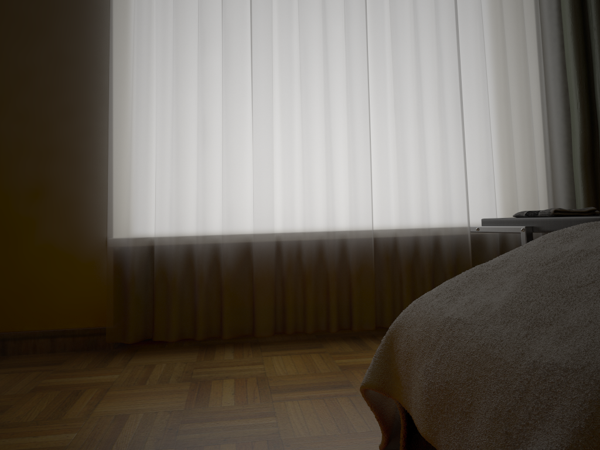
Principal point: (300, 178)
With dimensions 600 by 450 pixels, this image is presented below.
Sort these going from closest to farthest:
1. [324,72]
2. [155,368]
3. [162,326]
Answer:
[155,368] → [162,326] → [324,72]

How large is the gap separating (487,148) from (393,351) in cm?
166

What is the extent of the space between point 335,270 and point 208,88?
99 cm

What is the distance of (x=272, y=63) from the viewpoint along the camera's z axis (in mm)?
2357

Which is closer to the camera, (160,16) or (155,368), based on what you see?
(155,368)

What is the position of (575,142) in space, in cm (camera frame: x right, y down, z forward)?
(130, -17, 245)

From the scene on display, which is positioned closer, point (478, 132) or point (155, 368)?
point (155, 368)

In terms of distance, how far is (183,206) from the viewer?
7.39ft

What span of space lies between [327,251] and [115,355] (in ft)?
3.22

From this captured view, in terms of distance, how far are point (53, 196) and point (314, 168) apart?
115cm

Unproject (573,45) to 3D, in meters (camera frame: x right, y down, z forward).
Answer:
(1.29, -0.62, 2.44)

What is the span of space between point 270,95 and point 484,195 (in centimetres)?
111

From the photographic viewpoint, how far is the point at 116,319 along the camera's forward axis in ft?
7.15

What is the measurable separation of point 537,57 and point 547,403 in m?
2.35

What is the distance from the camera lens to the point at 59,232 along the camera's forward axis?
7.39ft

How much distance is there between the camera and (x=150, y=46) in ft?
7.56

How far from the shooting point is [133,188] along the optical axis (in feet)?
7.21

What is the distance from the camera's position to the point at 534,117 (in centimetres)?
252

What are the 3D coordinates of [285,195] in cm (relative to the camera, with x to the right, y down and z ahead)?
(-6, 8, 231)

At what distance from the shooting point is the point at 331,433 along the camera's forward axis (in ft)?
4.23

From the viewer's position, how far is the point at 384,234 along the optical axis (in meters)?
2.36

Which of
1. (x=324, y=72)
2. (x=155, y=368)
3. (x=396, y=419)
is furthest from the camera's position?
(x=324, y=72)
